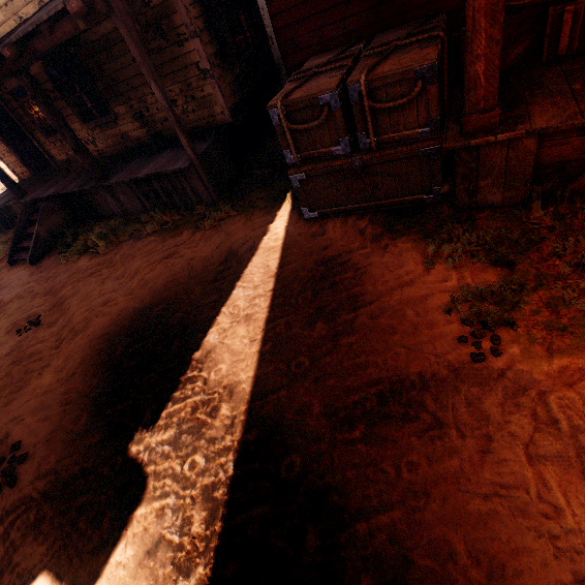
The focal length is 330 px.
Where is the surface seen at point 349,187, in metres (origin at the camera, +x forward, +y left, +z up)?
(4.81, -0.82, 1.54)

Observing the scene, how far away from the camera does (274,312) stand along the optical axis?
4227 millimetres

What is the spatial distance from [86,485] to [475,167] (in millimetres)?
5530

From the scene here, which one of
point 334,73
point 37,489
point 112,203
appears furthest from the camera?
point 112,203

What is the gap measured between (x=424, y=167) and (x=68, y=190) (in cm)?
851

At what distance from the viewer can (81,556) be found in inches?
115

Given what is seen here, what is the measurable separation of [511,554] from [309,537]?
128cm

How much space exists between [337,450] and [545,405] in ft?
5.33

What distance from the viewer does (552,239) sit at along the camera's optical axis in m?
3.54

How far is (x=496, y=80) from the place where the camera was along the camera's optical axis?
130 inches

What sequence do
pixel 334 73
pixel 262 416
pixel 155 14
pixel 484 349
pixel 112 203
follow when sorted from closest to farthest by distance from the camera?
pixel 484 349 → pixel 262 416 → pixel 334 73 → pixel 155 14 → pixel 112 203

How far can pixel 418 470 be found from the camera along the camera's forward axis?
2.59 meters

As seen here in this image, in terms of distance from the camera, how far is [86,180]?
826 cm

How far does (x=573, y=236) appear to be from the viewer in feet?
11.7

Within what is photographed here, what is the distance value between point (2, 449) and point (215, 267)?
3.66 m

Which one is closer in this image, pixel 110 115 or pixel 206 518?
pixel 206 518

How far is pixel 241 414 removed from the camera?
3385 millimetres

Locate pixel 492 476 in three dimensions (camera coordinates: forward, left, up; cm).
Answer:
(243, -139, -128)

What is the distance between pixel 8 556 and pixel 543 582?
441 centimetres

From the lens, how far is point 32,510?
11.2ft

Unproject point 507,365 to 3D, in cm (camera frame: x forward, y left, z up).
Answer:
(292, -182, -61)

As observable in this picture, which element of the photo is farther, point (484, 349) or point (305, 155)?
point (305, 155)

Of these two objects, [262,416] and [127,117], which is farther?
[127,117]
